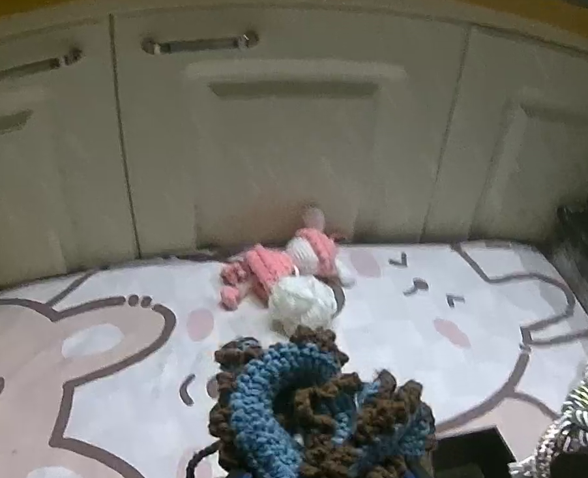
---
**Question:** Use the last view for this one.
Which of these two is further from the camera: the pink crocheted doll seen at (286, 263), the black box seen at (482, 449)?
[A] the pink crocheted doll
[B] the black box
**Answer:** A

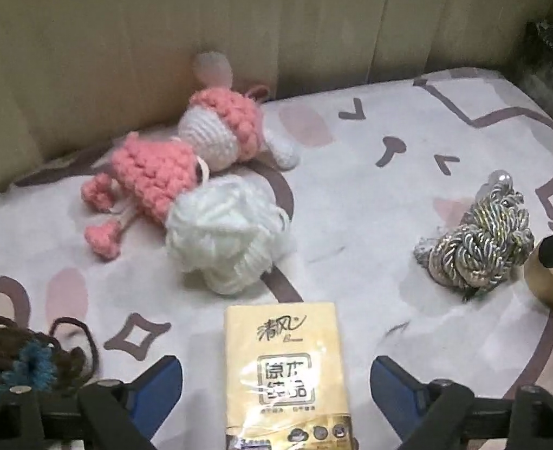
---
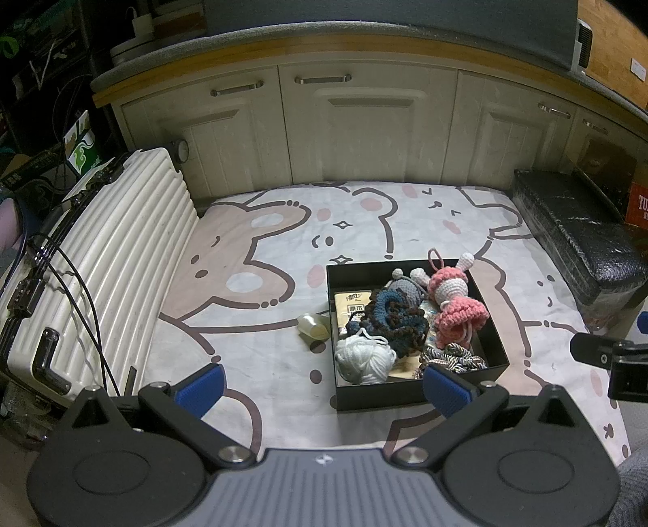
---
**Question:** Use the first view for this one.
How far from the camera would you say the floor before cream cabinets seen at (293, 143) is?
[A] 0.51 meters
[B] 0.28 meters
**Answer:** A

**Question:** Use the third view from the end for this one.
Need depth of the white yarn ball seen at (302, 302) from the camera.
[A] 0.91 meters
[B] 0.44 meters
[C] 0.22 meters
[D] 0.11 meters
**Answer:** B

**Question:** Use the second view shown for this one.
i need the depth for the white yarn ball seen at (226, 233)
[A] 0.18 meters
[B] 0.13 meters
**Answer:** A

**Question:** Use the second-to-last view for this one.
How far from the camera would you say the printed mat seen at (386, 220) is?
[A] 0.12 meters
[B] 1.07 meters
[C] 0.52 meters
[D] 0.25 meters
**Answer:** D

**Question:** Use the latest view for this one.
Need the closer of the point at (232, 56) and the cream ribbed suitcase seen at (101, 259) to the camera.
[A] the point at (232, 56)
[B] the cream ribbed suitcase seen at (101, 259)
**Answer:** B

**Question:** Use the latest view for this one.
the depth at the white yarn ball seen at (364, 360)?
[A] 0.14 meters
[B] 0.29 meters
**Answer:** B

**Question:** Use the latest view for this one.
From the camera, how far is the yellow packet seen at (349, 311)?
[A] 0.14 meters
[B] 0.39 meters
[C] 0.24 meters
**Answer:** B

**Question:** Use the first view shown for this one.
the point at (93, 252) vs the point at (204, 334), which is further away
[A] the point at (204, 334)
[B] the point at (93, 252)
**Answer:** B

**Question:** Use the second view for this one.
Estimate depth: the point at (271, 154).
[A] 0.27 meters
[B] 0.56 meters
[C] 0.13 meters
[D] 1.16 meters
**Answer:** A

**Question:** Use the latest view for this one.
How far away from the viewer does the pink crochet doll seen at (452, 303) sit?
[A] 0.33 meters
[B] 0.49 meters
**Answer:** A

